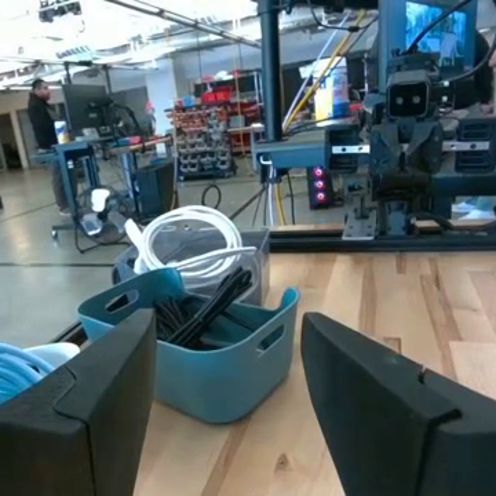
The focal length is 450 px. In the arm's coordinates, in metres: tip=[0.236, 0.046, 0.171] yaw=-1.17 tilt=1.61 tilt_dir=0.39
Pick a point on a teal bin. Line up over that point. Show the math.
Teal bin: at (205, 361)
Spot straight below the gripper: below the image
Gap right in the image ≈ -0.018 m
Gap up in the image ≈ 0.196 m
Image right, in the arm's axes = (cos(yaw), sin(yaw)) = (cos(-1.17), sin(-1.17)) = (0.390, -0.921)
Image up, in the arm's axes = (-sin(yaw), cos(yaw)) = (0.921, 0.390)
Move = gap right × image right + gap up × image up = -0.018 × (0.390, -0.921) + 0.196 × (0.921, 0.390) = (0.173, 0.093) m
Target = tip + move = (0.236, 0.046) + (0.173, 0.093) = (0.409, 0.139) m
Distance to move = √(0.173² + 0.093²) = 0.196 m
Lined up before the move (within 0.02 m)? 0.196 ≥ 0.02, so no
